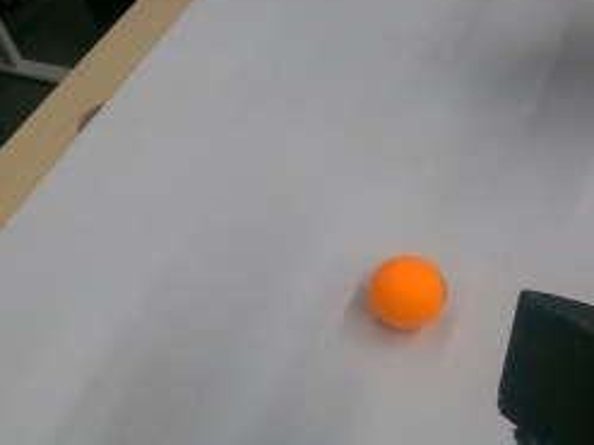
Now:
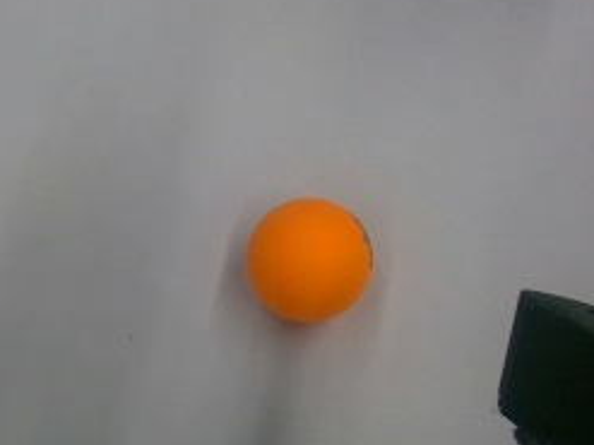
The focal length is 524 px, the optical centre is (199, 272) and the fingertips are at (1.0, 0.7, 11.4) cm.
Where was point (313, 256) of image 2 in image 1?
[407, 285]
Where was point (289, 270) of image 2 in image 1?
[392, 291]
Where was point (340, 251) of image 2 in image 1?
[423, 285]
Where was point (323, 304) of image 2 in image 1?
[410, 317]
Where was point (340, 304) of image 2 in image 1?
[421, 318]
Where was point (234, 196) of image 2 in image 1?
[360, 262]
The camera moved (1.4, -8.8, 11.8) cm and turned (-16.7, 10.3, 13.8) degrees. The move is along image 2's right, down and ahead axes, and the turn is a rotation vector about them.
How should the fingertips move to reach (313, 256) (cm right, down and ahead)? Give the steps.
Same point in image 1: (407, 285)
Lens distortion: small
Without the rotation = (407, 285) rotated by (16.7, -10.3, -13.8) degrees = (290, 94)
Shift in y = 94 - 256 = -162 px
Pixels from centre = 94 - 272 = -178 px
Depth = (focal length * move down - pixels from centre * move ahead) / shift = (524 * (-8.8) - (-178) * 11.8) / (-162) = (-4611.2 - (-2100.4)) / (-162) = -2510.8 / (-162) = 15.5 cm
Right of the camera = (x - centre x) * depth / focal length = (313 - 199) * 15.5 / 524 = 3.4 cm
Down from the camera = (y - centre y) * depth / focal length = (256 - 272) * 15.5 / 524 = -0.5 cm
From the fingertips = (right, down, depth) - fingertips = (3.4, -0.5, 15.5) - (1.0, 0.7, 11.4) = (2.4, -1.2, 4.1) cm
If I closed now, would that point be between the fingertips? no
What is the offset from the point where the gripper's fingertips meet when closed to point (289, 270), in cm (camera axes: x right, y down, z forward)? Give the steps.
Same point in image 1: (392, 291)
Lens distortion: small
Without the rotation = (392, 291) rotated by (16.7, -10.3, -13.8) degrees = (277, 103)
Shift in y = 103 - 270 = -167 px
Pixels from centre = 103 - 272 = -169 px
Depth = (focal length * move down - pixels from centre * move ahead) / shift = (524 * (-8.8) - (-169) * 11.8) / (-167) = (-4611.2 - (-1994.2)) / (-167) = -2617 / (-167) = 15.7 cm
Right of the camera = (x - centre x) * depth / focal length = (289 - 199) * 15.7 / 524 = 2.7 cm
Down from the camera = (y - centre y) * depth / focal length = (270 - 272) * 15.7 / 524 = -0.1 cm
From the fingertips = (right, down, depth) - fingertips = (2.7, -0.1, 15.7) - (1.0, 0.7, 11.4) = (1.7, -0.8, 4.3) cm
If I closed now, would that point be between the fingertips? no
